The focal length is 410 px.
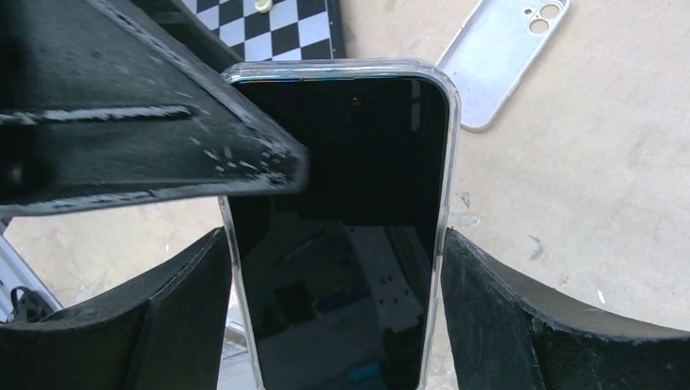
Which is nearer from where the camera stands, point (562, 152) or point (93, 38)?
point (93, 38)

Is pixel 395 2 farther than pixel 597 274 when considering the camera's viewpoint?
Yes

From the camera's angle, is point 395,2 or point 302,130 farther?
point 395,2

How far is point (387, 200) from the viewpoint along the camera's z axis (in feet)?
0.433

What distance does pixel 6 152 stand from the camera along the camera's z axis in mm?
98

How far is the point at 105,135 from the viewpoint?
10.5 cm

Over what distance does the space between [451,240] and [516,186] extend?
24.5cm

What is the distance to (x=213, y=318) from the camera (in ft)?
0.386

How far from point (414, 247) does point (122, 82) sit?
0.101 meters

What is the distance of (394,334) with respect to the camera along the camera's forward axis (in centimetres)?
16.3

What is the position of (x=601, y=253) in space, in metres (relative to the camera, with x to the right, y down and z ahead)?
(0.198, 0.045, 0.315)

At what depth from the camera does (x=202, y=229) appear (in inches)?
18.05

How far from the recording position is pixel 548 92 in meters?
0.359

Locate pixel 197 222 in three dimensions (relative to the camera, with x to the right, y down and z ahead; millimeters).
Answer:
(-168, 31, 463)

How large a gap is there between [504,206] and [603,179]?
79mm

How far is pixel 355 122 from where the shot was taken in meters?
0.119

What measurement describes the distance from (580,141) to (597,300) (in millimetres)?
128

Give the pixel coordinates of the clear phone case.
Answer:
(451, 146)
